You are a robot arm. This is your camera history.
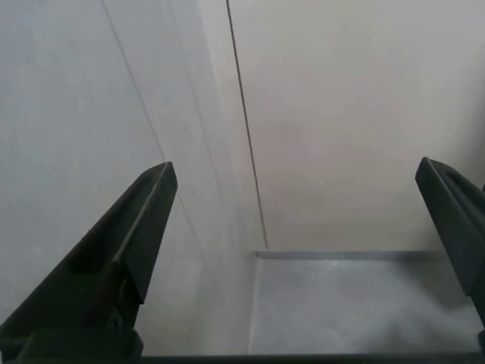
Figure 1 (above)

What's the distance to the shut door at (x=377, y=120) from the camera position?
47.1 centimeters
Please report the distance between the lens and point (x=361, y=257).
79.2 centimeters
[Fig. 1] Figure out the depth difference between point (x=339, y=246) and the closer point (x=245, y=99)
21.7 centimeters
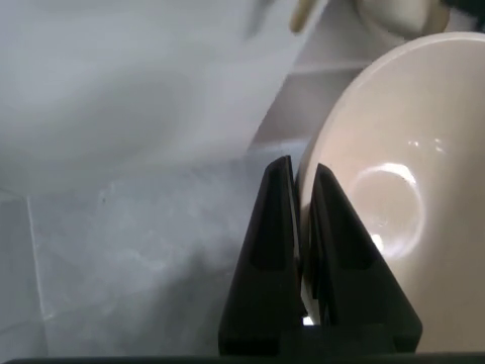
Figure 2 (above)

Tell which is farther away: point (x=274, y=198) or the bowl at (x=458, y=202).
The bowl at (x=458, y=202)
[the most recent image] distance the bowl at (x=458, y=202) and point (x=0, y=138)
42.0 centimeters
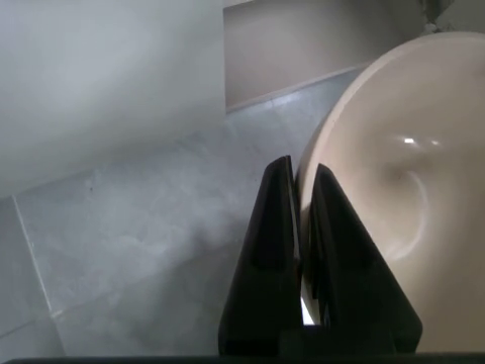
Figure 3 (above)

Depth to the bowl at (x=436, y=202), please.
16.4 centimeters
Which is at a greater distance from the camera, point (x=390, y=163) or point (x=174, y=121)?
Point (x=174, y=121)
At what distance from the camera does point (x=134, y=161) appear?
68.7 centimeters
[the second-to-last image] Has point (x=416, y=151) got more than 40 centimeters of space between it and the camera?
No
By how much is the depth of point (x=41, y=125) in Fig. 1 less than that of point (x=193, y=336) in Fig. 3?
50.4 centimeters
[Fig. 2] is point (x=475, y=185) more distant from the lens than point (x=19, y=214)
No
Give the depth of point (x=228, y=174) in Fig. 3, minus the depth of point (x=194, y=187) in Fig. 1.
33.8 centimeters
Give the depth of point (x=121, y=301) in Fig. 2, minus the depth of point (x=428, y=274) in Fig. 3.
53.0 centimeters
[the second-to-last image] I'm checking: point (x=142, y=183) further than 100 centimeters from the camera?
No
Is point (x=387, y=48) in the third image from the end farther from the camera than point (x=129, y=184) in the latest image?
No
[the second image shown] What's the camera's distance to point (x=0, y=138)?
36.5 centimeters
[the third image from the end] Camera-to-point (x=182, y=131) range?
32.5 centimeters
